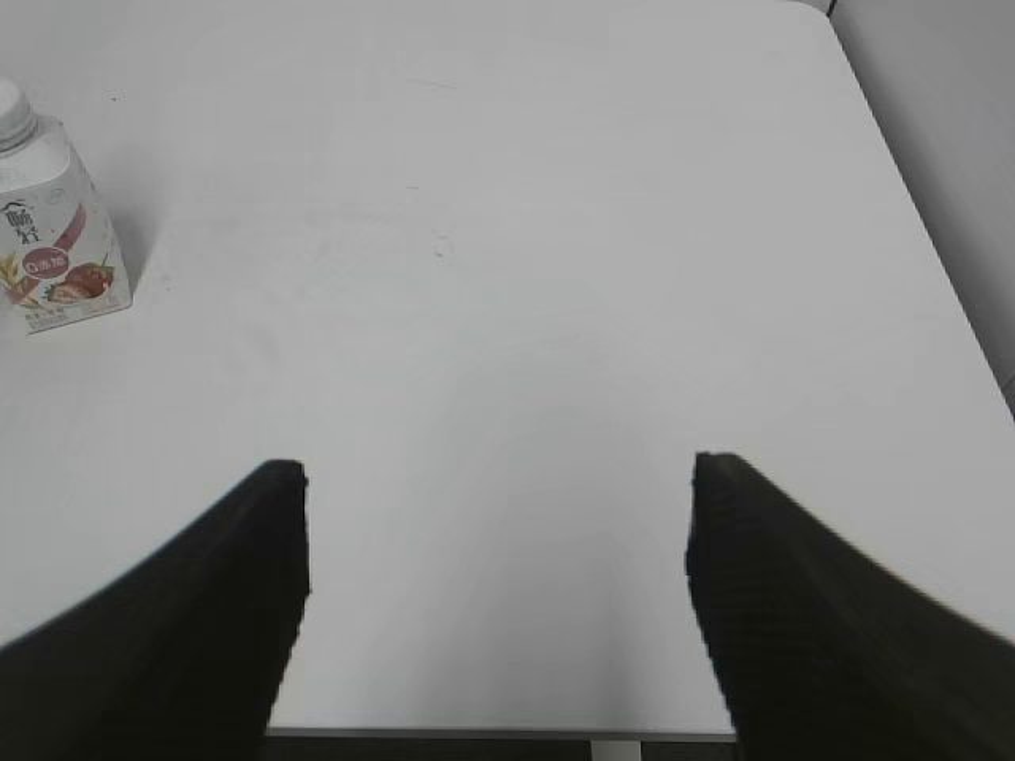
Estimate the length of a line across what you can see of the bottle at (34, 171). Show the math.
Physical span ≈ 13.4 cm
Endpoints: (11, 82), (75, 322)
Span in pixels = √((75 - 11)² + (322 - 82)²) = 248 px
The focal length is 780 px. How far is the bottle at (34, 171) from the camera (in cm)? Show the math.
Distance = focal length × physical span / span in pixels = 780 × 13.4 / 248 = 42.1 cm
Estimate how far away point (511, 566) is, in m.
0.367
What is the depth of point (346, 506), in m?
0.383
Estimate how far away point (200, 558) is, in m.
0.088
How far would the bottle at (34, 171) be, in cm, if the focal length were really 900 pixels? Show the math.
Distance = focal length × physical span / span in pixels = 900 × 13.4 / 248 = 48.6 cm
